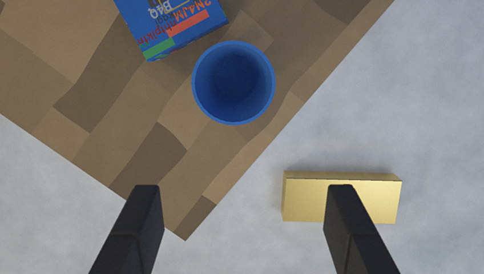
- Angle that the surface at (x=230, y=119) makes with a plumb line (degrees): 8
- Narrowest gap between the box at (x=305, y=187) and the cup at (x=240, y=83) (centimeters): 10
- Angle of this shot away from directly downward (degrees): 15
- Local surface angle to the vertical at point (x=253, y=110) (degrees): 7
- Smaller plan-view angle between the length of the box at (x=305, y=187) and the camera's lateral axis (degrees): 2
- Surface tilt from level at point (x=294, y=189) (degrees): 0
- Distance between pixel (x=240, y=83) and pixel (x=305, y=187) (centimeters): 14
